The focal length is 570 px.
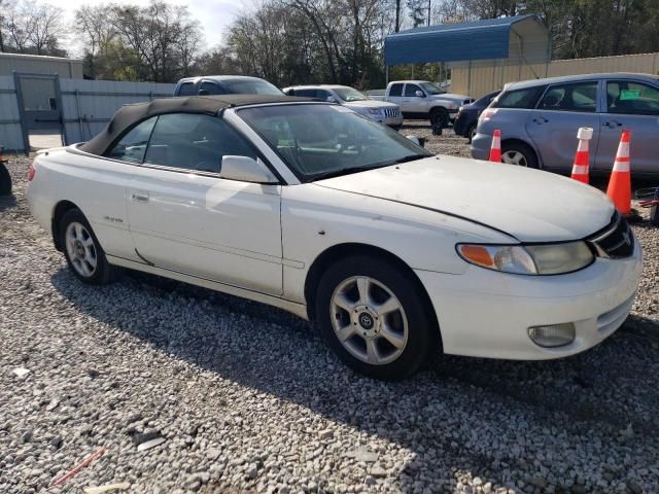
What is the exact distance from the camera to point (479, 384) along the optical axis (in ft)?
9.91

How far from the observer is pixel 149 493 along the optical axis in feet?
7.55

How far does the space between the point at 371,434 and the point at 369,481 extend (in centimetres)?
32

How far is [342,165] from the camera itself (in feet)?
11.6

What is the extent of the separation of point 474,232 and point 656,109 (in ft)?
19.9

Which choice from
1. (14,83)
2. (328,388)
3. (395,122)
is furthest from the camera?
(395,122)

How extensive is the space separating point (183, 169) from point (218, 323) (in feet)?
3.51

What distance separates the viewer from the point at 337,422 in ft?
8.93

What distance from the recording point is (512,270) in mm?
2586

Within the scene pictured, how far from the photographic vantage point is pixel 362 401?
288 centimetres

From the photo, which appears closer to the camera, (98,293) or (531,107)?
(98,293)

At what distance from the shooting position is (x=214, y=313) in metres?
4.06

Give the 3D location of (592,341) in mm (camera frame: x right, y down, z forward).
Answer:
(1267, 454, 2736)

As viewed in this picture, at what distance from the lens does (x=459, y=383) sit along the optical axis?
9.94 ft

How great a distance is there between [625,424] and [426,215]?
1326mm

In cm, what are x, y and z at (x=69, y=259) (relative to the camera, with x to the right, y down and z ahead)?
(-216, 11, 473)

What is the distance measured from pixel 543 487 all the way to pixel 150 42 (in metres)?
59.2

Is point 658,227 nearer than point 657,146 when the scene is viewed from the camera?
Yes

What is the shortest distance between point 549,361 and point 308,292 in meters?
1.41

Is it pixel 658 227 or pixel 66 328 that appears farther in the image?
pixel 658 227

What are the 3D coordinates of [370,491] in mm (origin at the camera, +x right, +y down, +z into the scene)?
(161, 971, 2256)

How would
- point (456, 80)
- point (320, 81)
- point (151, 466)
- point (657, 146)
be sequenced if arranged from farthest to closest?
point (320, 81), point (456, 80), point (657, 146), point (151, 466)

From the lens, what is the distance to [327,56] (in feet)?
148
